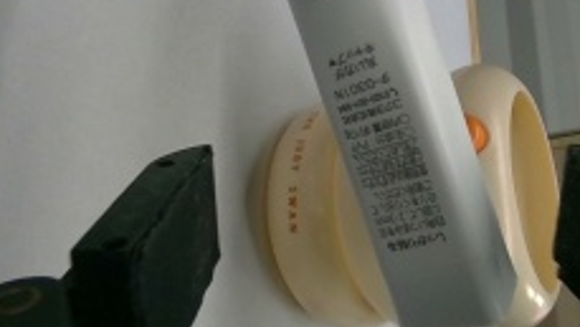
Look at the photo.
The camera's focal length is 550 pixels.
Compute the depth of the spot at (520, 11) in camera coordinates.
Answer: around 154.9 cm
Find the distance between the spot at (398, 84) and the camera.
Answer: around 8.7 cm
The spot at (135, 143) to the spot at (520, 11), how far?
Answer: around 161.2 cm
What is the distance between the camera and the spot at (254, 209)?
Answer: around 22.2 cm
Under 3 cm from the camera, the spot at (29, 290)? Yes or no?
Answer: no
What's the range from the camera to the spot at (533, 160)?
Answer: around 23.8 cm
